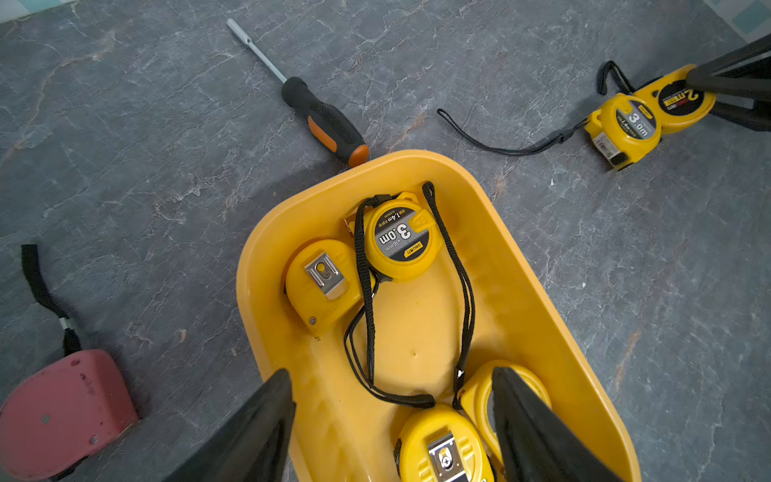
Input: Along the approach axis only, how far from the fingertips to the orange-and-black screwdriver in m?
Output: 0.171 metres
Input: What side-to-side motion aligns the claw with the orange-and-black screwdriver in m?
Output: 0.046 metres to the left
